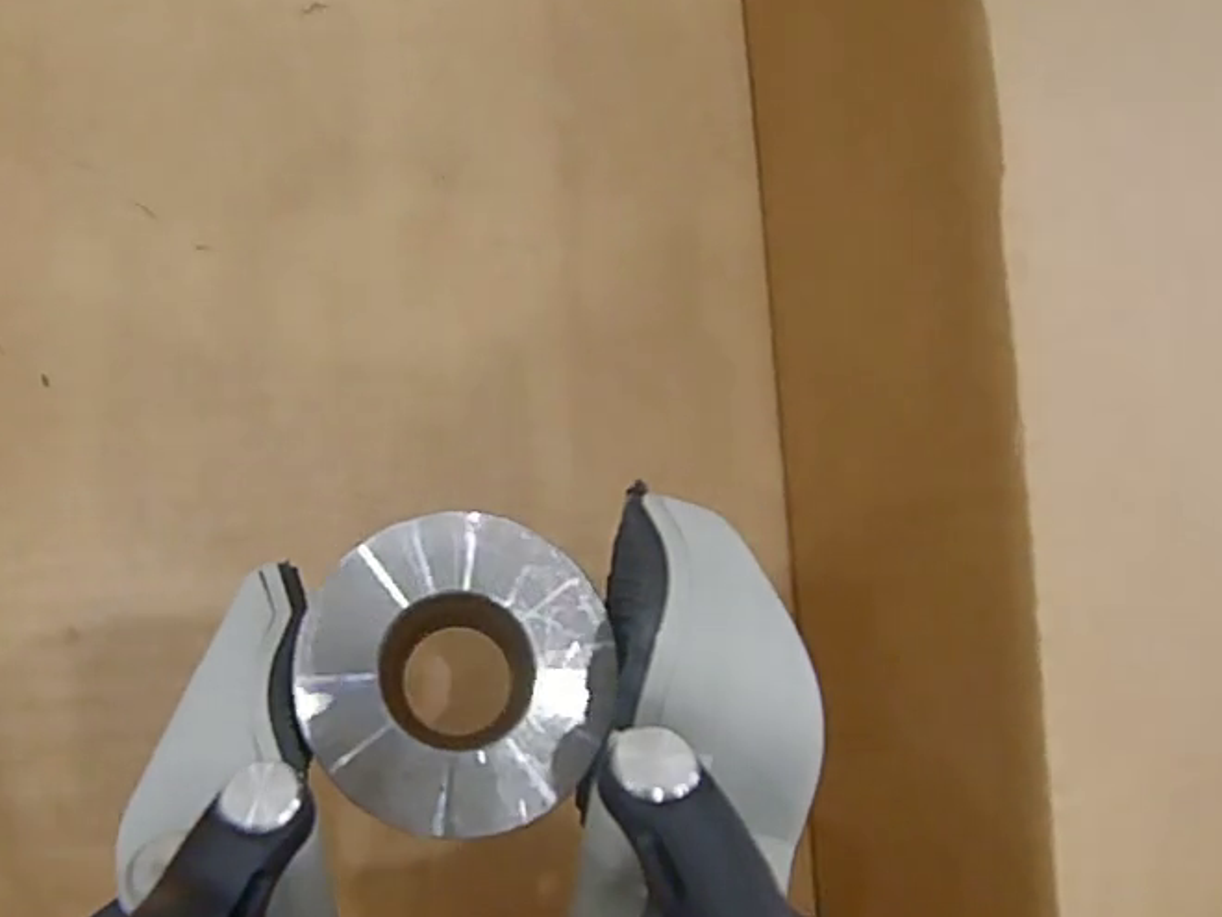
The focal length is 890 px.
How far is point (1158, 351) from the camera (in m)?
0.137
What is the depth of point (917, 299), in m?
0.142
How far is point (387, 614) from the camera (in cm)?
10.9
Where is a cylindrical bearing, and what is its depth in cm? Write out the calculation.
Position in the image: (489, 771)
Opposite edges: (453, 512), (453, 836)
Span in the image = 836 - 512 = 324 px
True span ≈ 3.9 cm
Distance = focal length · true span / span in the image = 890 · 3.9 / 324 = 10.7 cm
